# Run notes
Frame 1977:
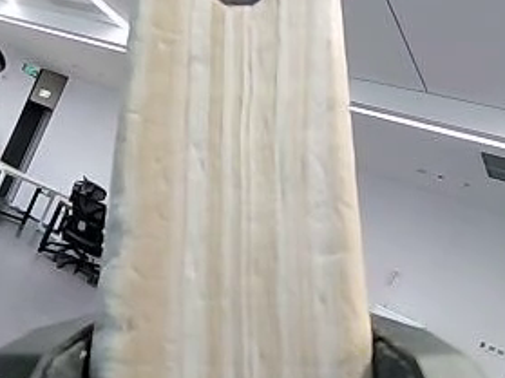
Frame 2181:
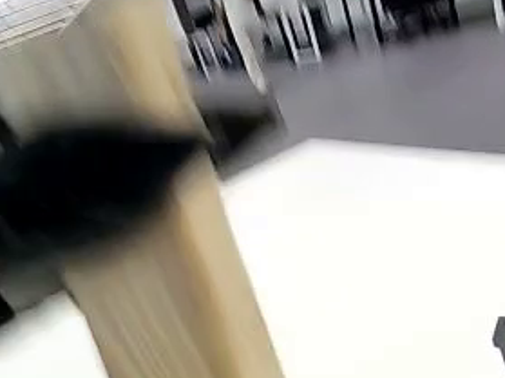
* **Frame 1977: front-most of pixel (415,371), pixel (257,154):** pixel (415,371)
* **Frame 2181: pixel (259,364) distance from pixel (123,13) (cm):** 7
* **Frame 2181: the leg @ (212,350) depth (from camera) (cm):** 11
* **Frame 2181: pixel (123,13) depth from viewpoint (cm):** 10
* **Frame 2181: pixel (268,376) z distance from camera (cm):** 12
